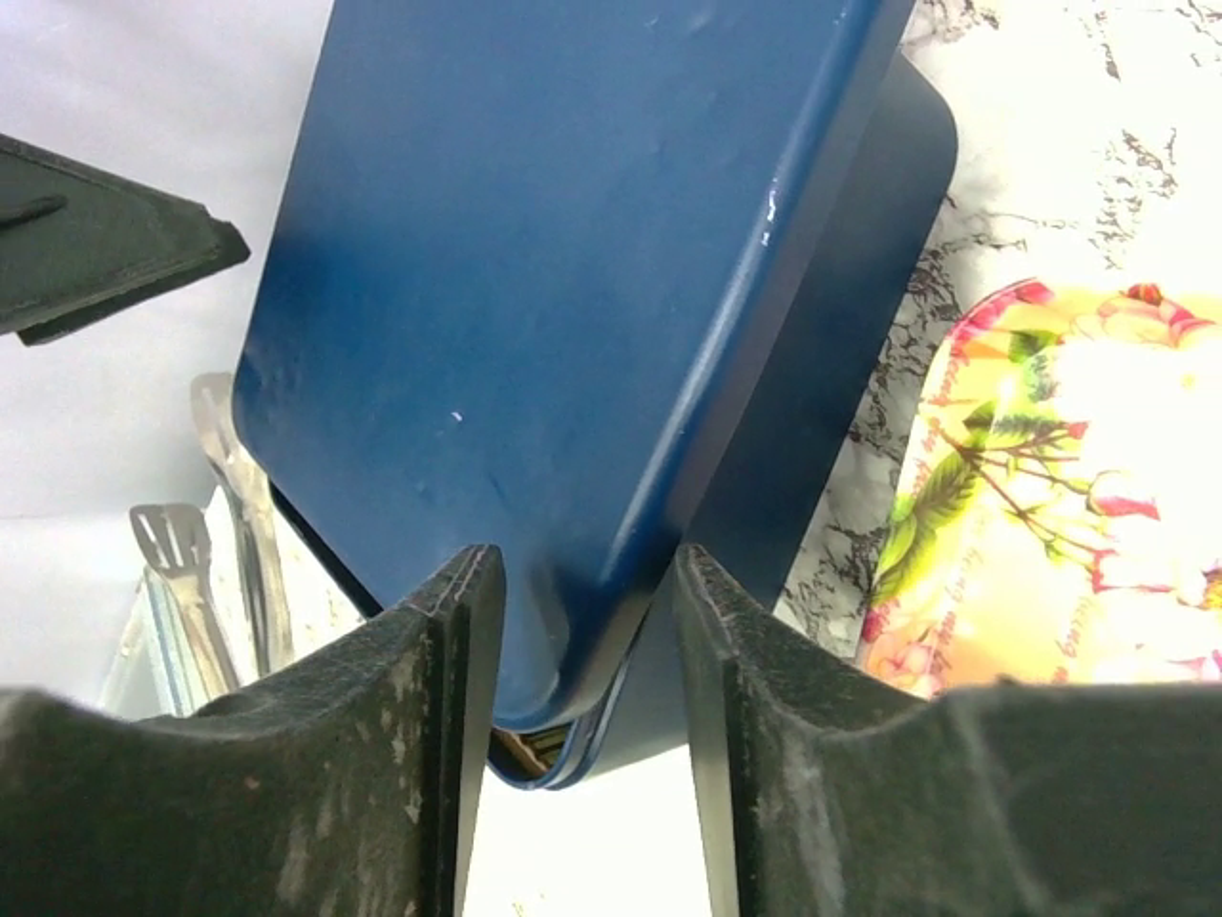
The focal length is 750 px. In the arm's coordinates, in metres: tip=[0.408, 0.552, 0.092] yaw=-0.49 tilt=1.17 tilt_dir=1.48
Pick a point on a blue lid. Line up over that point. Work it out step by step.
Blue lid: at (531, 277)
Going straight down, the gripper lands at: (587, 561)
Gap right in the picture ≈ -0.008 m
Gap up in the picture ≈ 0.060 m
Picture right, in the arm's axes = (cos(yaw), sin(yaw)) = (cos(-0.49), sin(-0.49)) = (0.882, -0.471)
Picture up, in the arm's axes = (-sin(yaw), cos(yaw)) = (0.471, 0.882)
Move = gap right * picture right + gap up * picture up = -0.008 * (0.882, -0.471) + 0.060 * (0.471, 0.882) = (0.021, 0.057) m
New position = tip + move = (0.408, 0.552) + (0.021, 0.057) = (0.429, 0.609) m
Length of the move = sqrt(0.021^2 + 0.057^2) = 0.061 m
Lined up to begin with (within 0.02 m)? 0.061 >= 0.02, so no
